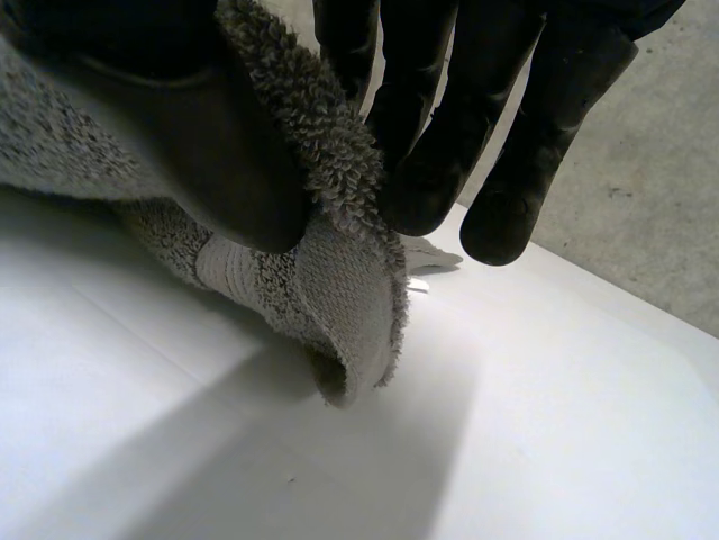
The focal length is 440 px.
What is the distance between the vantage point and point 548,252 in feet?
1.934

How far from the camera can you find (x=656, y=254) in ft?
1.835

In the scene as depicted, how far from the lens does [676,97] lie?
1.679 ft

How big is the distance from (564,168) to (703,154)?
0.149m

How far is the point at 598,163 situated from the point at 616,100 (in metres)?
0.076

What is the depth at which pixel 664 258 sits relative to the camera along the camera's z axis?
1.827 feet

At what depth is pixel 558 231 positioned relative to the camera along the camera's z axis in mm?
599

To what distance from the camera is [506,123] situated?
0.582m

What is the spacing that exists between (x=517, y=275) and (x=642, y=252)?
0.224m

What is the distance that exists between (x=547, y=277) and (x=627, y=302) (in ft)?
0.398

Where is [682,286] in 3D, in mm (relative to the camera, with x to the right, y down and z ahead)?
(415, 25, 556)

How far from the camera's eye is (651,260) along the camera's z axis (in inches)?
22.19

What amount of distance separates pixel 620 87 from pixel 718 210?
18.8cm

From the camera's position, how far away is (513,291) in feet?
1.366

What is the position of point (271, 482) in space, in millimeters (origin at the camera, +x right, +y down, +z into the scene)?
(-33, 84, 171)

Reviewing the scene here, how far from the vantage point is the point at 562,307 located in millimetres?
436

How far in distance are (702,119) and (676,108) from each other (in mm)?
30

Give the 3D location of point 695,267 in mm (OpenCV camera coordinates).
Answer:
(424, 1, 546)
